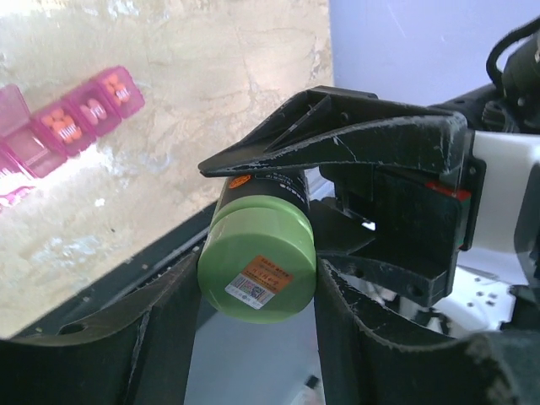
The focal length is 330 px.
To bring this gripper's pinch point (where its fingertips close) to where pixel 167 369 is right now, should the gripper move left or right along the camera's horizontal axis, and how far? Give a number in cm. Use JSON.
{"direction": "left", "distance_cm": 2.5}

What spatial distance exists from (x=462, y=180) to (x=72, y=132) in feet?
0.916

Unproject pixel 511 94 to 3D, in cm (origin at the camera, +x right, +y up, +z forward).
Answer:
(12.7, 6.0, 17.4)

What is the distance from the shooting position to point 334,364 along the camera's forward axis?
0.342ft

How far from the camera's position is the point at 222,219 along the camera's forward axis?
0.138 m

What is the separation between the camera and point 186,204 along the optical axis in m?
0.399

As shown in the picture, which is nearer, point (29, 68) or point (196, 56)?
point (29, 68)

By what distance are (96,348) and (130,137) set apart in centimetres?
30.3

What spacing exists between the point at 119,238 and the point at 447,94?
54.4cm

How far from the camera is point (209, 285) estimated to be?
5.28 inches

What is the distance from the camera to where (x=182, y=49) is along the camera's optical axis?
0.350 m

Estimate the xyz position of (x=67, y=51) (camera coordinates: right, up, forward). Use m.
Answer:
(-0.171, 0.126, 0.266)

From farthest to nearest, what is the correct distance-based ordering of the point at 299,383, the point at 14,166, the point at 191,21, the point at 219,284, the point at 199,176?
the point at 299,383 → the point at 199,176 → the point at 191,21 → the point at 14,166 → the point at 219,284

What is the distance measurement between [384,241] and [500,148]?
0.075 meters

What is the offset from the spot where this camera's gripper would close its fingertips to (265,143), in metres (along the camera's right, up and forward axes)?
(0.003, 0.058, 0.028)

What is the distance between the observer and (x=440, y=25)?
0.508 m

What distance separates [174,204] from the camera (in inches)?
15.12

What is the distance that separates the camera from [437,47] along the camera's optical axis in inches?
20.62

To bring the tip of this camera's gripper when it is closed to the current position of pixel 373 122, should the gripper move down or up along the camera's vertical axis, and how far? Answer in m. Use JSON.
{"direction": "up", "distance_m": 0.059}

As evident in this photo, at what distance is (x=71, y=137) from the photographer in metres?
0.264

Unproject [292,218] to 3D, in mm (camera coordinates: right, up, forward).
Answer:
(7, -5, 139)

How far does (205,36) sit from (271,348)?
1.710 feet

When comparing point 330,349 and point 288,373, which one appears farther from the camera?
point 288,373

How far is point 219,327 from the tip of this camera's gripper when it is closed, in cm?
37.4

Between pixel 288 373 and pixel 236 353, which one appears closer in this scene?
pixel 236 353

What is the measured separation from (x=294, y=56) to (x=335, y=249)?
40.8 cm

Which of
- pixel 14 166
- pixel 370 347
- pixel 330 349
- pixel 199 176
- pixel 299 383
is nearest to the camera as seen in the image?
pixel 370 347
